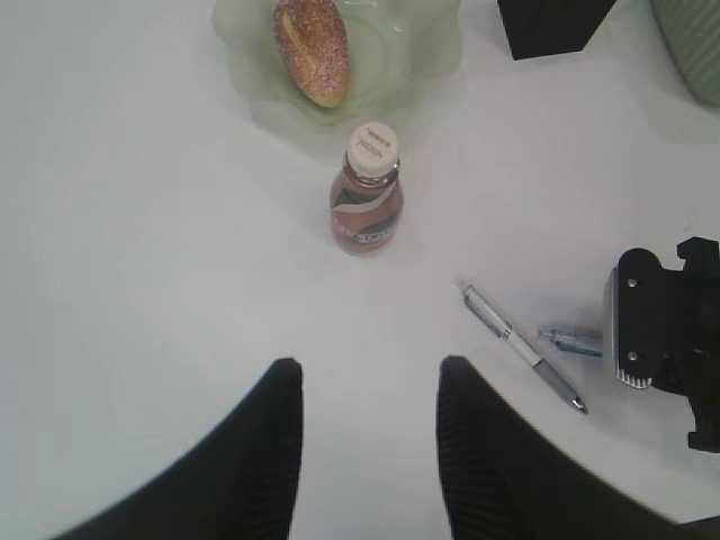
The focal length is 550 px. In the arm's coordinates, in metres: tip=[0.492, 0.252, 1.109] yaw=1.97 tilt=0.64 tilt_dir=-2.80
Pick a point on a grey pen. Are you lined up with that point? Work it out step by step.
Grey pen: at (476, 303)
Spot straight below the gripper: (344, 402)
Gap right in the image: about 0.111 m
Gap up in the image: about 0.083 m
Image right, in the arm's axes = (cos(yaw), sin(yaw)) = (cos(1.97), sin(1.97)) = (-0.389, 0.921)
Image up, in the arm's axes = (-sin(yaw), cos(yaw)) = (-0.921, -0.389)
Move = gap right * image right + gap up * image up = 0.111 * (-0.389, 0.921) + 0.083 * (-0.921, -0.389) = (-0.120, 0.070) m
New position = tip + move = (0.492, 0.252) + (-0.120, 0.070) = (0.372, 0.322) m
Length of the move = sqrt((-0.120)^2 + 0.070^2) = 0.139 m
Lined up (within 0.02 m)? 0.139 >= 0.02, so no
